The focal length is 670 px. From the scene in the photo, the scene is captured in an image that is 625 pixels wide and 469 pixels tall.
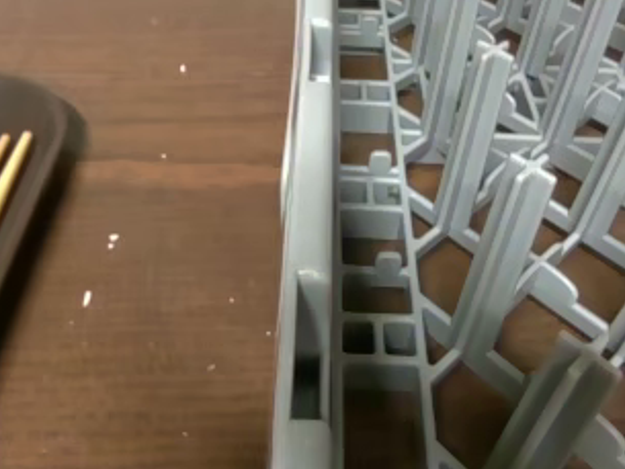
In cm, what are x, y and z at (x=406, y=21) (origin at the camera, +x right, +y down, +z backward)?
(5.2, -11.9, -36.3)

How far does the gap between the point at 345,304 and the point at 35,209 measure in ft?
0.450

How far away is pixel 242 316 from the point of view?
0.246 m

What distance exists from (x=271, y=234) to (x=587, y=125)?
0.540 ft

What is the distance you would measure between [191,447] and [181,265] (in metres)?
0.074

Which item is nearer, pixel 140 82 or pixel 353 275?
pixel 353 275

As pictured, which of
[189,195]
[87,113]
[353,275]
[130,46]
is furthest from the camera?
[130,46]

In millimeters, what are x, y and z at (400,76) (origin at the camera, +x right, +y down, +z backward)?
(43, -77, -321)

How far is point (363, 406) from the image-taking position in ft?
0.700

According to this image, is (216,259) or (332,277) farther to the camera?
(216,259)

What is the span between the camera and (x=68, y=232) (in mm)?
269

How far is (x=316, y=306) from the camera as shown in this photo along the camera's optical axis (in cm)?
13.4

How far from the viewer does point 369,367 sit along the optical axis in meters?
0.213

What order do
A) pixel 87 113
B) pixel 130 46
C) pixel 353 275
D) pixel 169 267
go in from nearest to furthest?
pixel 353 275, pixel 169 267, pixel 87 113, pixel 130 46

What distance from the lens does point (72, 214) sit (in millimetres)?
276

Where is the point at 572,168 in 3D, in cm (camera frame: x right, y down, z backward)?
(11.4, -2.9, -29.2)

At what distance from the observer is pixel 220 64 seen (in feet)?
1.154

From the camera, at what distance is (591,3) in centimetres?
24.4

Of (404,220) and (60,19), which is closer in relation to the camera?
(404,220)

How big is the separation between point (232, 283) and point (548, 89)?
0.594ft

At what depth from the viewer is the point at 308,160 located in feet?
0.501

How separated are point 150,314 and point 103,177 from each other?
0.259 ft

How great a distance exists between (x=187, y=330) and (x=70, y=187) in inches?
3.66
